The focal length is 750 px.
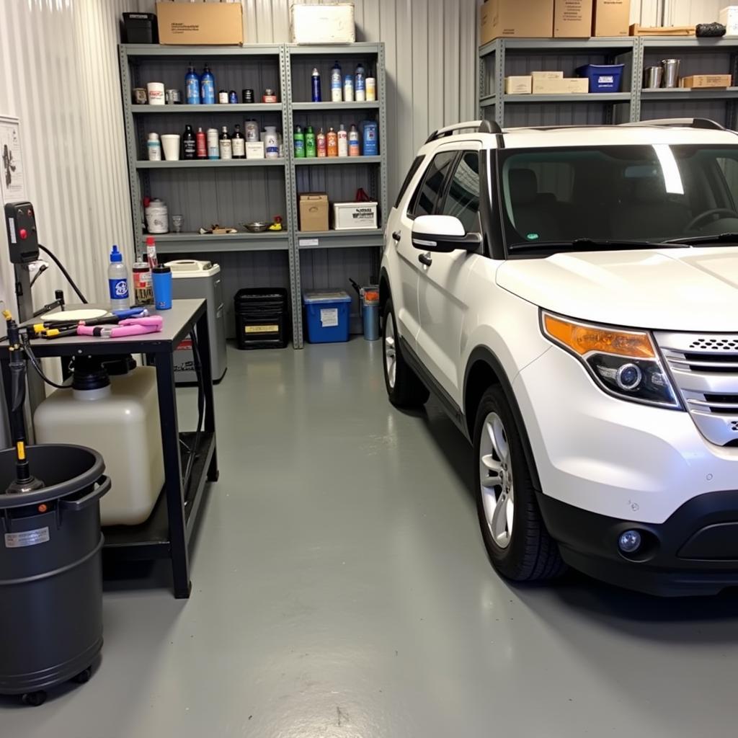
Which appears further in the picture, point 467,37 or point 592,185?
point 467,37

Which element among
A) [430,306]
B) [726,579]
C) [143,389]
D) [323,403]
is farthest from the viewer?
[323,403]

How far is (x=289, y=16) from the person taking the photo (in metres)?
6.78

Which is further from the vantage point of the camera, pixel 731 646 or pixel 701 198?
pixel 701 198

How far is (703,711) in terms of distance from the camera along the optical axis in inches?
82.5

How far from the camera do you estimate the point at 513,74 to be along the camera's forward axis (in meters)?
7.21

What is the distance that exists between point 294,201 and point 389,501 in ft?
12.7

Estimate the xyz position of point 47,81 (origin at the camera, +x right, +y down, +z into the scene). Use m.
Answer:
(-1.64, -1.47, 3.83)

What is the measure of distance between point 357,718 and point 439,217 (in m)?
1.89

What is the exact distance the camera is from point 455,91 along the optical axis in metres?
7.19

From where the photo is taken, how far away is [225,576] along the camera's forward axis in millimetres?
2912

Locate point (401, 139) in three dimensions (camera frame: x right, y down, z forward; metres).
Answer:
(0.32, -2.22, 7.29)

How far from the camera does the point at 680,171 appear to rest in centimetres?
318

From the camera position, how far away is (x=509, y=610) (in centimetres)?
261

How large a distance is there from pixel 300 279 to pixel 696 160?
14.1ft

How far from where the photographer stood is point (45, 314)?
3078mm

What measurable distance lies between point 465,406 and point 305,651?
3.82 ft

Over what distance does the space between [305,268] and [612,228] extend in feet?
15.4

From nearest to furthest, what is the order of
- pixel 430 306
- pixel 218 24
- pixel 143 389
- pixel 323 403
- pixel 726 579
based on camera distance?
pixel 726 579 < pixel 143 389 < pixel 430 306 < pixel 323 403 < pixel 218 24

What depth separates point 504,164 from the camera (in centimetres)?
318

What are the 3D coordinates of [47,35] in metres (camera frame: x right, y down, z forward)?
(-1.66, -1.72, 3.89)

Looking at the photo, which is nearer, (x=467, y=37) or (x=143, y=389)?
(x=143, y=389)

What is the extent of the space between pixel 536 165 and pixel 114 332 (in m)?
1.87
